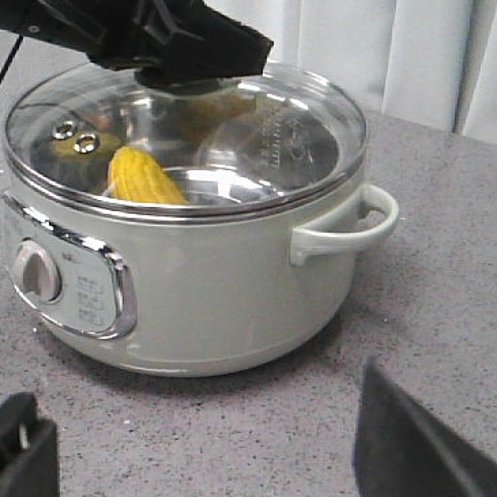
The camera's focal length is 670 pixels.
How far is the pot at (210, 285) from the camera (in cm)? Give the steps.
Actual size ≈ 23.2 cm
Edges: (4, 222), (397, 219)
Size in pixels = √((397 − 4)² + (222 − 219)²) = 393 px
Depth = focal length × actual size ÷ size in pixels = 670 × 23.2 ÷ 393 = 39.6 cm
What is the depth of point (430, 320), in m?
0.491
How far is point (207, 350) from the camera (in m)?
0.400
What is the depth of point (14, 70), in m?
0.898
